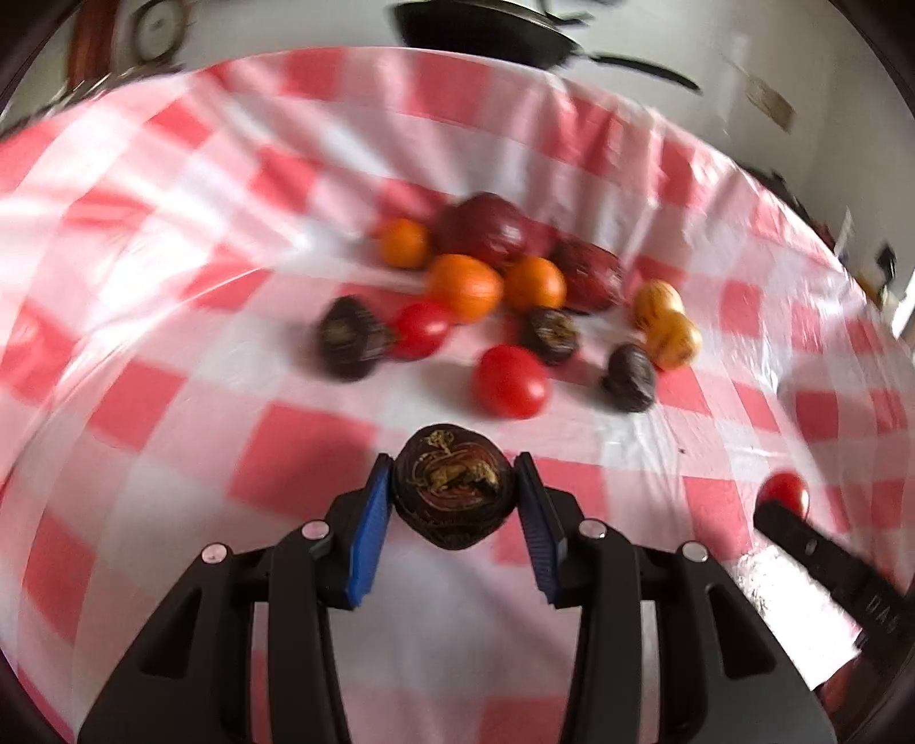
Planning a pinch grasp on the small glossy red tomato @ (509, 378): how wide is it? In cm, please. Number only. -> 3.7
Please identify which of the yellow fruit @ (675, 339) and the small glossy red tomato @ (509, 378) is nearest the camera. -> small glossy red tomato
